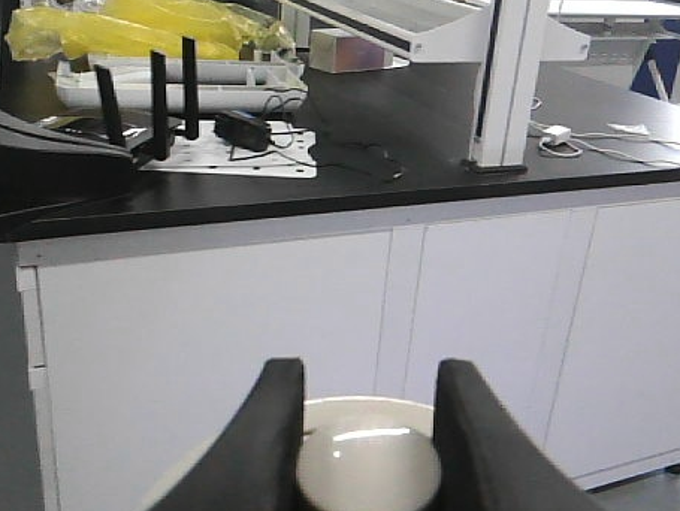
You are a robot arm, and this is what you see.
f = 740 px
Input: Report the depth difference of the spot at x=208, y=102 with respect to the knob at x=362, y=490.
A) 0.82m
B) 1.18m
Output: B)
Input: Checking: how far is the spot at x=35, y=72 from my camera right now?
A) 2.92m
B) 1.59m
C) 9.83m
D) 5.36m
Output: B)
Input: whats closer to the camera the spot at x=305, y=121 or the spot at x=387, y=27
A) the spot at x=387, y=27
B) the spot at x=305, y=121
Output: A)
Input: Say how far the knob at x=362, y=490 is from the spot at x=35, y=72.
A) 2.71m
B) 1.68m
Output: B)
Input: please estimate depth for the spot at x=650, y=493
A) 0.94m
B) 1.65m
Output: B)
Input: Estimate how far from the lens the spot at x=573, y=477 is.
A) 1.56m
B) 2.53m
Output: A)
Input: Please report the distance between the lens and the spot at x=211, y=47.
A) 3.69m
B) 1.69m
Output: B)
